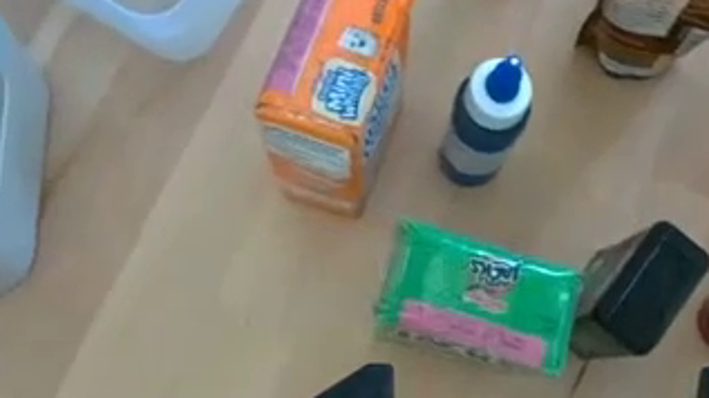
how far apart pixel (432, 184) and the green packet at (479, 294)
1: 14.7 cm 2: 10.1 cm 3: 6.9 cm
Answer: 1
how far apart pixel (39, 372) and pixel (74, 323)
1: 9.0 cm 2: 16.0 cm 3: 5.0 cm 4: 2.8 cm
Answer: 4
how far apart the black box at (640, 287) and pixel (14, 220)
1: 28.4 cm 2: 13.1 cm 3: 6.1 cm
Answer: 1
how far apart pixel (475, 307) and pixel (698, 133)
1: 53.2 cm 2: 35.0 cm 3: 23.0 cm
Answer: 3
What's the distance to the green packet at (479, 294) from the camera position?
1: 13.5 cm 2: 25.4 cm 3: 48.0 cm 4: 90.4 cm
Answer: 2
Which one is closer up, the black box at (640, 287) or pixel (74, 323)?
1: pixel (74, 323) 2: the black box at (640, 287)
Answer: 2
